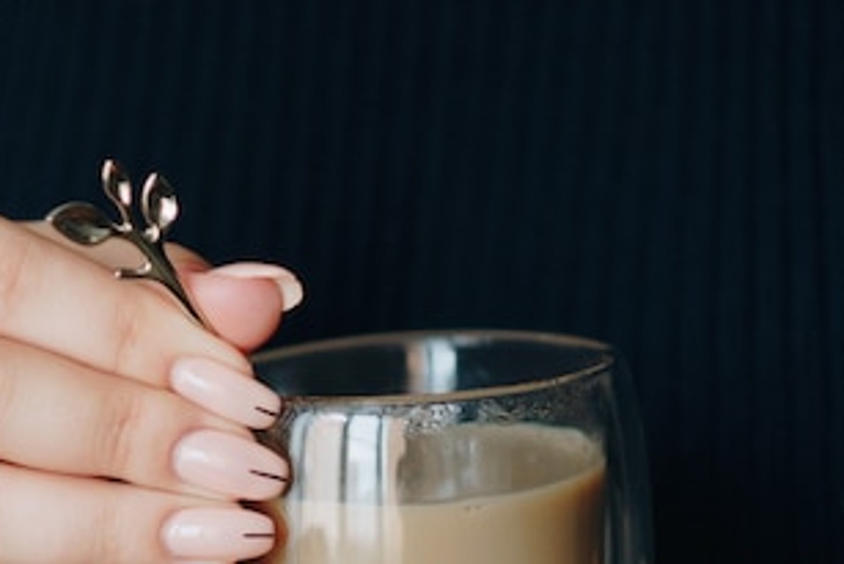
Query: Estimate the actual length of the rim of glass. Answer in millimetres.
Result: about 71 millimetres
